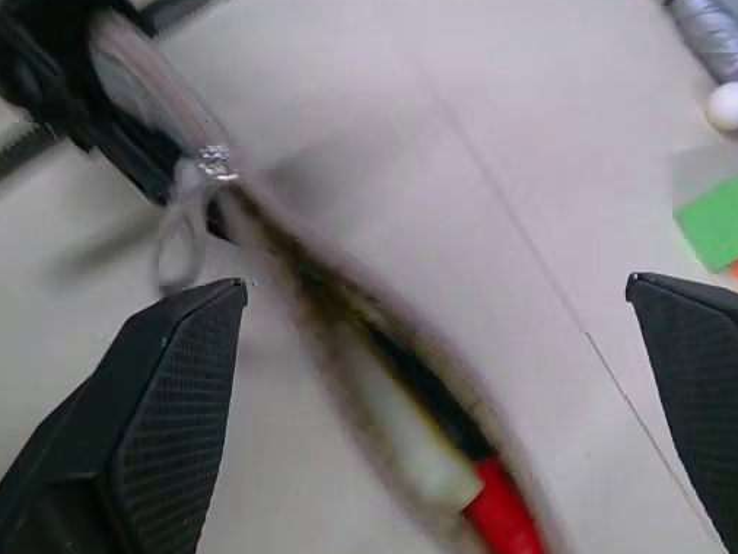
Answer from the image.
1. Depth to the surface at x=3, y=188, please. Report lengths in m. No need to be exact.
0.23
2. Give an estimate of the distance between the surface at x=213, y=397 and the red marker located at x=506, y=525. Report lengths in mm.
191
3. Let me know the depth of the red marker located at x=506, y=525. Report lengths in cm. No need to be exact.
24
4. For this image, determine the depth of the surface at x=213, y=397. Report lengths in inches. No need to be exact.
3
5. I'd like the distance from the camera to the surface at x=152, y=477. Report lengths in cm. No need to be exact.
7
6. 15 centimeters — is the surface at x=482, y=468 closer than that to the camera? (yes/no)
no
